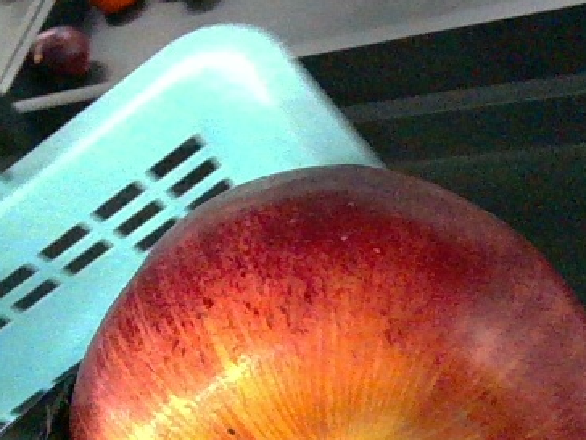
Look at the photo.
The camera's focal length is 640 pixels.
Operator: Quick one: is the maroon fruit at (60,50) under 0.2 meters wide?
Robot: Yep
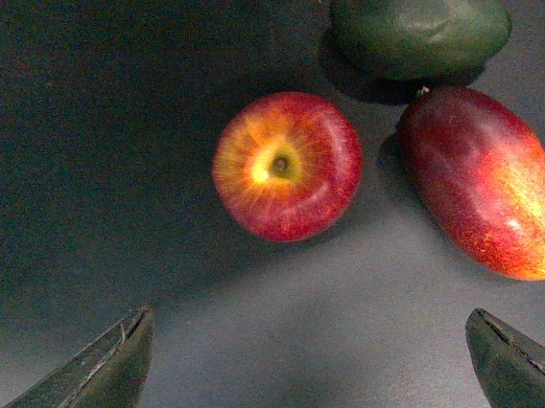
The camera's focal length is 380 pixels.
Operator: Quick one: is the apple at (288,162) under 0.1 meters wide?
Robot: Yep
